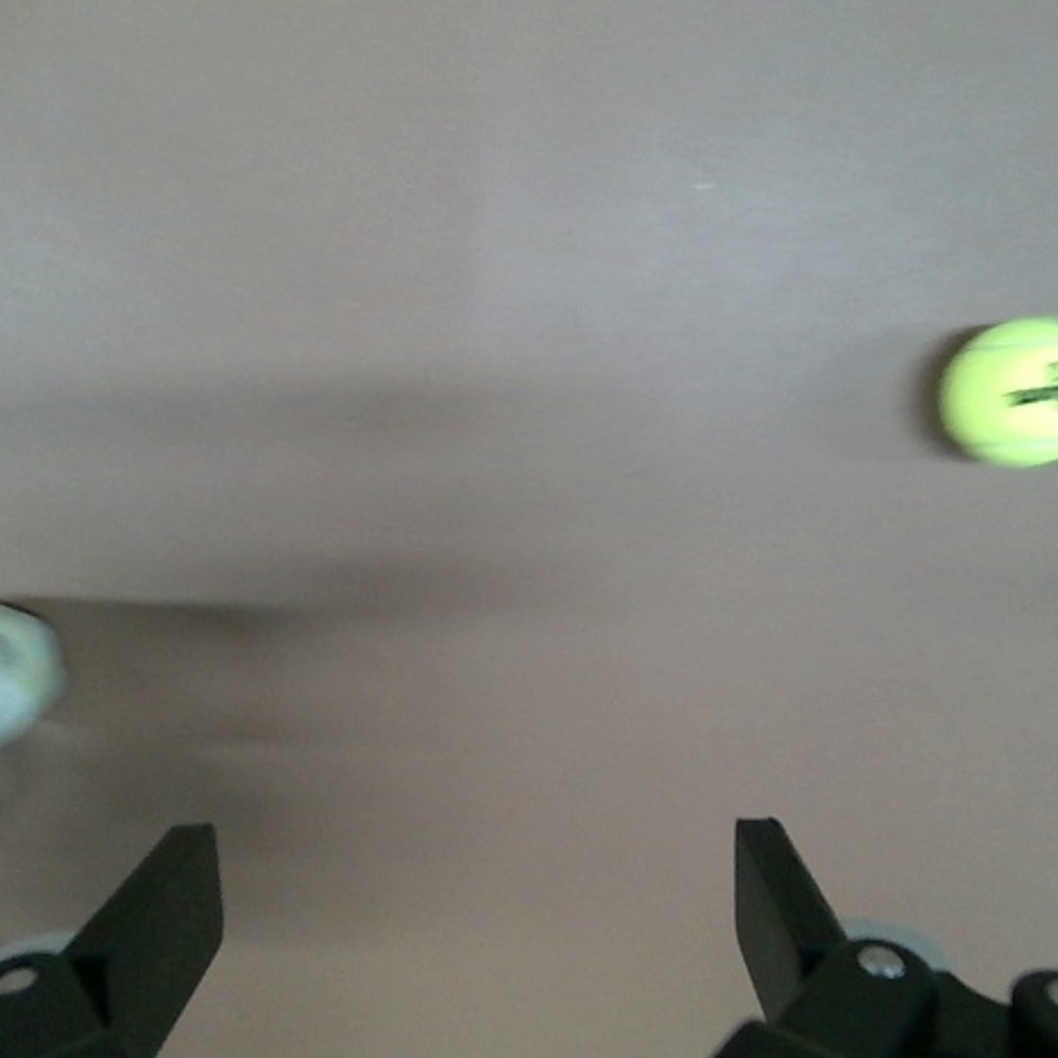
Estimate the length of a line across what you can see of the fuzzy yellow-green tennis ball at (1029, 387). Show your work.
True span ≈ 6.7 cm
Endpoints: (1029, 318), (1029, 465)
Span in the image = 465 - 318 = 147 px
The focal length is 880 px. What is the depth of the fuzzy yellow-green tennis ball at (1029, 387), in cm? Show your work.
Depth = focal length * true span / span in the image = 880 * 6.7 / 147 = 40.1 cm
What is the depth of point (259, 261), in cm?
43.5
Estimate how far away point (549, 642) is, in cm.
47.4
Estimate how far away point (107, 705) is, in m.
0.490
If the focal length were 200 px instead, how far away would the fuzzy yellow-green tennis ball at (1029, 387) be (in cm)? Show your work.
Depth = focal length * true span / span in the image = 200 * 6.7 / 147 = 9.1 cm
